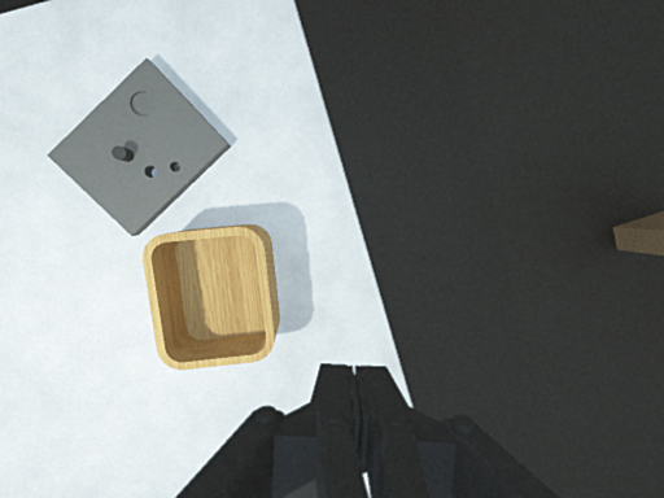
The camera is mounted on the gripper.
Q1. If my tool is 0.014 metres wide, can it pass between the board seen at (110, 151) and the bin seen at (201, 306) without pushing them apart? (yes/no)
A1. Yes.

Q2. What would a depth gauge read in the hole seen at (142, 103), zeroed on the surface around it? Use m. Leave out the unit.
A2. 0.004

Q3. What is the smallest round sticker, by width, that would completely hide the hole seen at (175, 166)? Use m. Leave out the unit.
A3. 0.011

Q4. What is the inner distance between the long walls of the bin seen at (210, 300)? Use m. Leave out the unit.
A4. 0.100

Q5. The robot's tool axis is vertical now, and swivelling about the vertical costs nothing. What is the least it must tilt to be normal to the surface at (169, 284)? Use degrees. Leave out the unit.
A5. 90

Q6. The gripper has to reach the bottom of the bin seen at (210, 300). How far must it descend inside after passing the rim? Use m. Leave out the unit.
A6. 0.059

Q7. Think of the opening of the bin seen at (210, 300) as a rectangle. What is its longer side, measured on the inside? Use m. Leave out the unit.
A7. 0.122

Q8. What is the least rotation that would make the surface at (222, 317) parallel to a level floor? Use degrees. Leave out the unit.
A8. 0

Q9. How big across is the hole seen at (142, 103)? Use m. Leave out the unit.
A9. 0.025

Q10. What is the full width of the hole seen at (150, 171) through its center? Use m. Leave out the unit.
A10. 0.013

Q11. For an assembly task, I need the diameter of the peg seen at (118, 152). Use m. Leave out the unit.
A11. 0.014

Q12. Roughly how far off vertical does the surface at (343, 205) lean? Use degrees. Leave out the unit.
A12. 90

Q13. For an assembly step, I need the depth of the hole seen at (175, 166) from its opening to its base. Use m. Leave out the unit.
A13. 0.011

